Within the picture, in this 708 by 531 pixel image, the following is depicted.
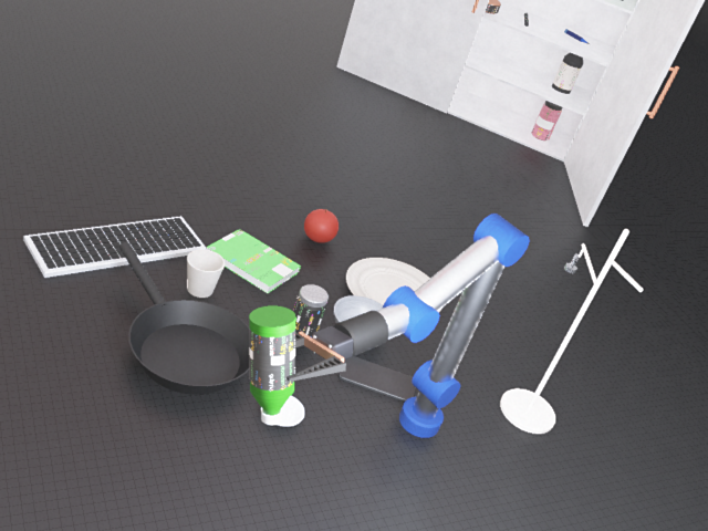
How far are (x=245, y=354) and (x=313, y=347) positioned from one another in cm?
44.0

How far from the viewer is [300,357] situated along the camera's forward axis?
1655 millimetres

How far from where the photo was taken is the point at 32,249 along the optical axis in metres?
1.679

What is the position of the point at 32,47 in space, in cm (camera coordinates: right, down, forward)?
(-95.3, -64.8, 244.9)

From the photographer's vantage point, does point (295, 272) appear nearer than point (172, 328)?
No

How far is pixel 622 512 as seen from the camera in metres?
1.550

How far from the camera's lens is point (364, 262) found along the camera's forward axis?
6.472 feet

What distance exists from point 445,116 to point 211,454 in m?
1.796

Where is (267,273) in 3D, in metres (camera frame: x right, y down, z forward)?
(-0.192, 0.018, 1.821)

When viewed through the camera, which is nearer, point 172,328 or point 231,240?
point 172,328

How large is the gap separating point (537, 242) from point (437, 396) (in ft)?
3.102

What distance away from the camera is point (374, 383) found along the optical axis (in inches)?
64.63

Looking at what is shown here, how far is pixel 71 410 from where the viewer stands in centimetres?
138.9

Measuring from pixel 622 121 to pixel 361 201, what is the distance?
2.675 ft

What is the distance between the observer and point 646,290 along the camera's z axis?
226.9 centimetres

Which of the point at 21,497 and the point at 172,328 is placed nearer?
the point at 21,497

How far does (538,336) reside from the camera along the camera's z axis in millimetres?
1944

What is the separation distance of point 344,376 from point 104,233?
0.615 m

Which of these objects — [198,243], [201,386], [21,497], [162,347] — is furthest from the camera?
[198,243]

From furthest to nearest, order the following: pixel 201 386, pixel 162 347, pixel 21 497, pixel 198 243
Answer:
1. pixel 198 243
2. pixel 162 347
3. pixel 201 386
4. pixel 21 497

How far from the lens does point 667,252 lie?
2493 mm

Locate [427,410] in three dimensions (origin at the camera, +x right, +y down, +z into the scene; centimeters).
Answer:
(13.8, 27.2, 154.5)

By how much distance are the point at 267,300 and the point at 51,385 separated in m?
0.504
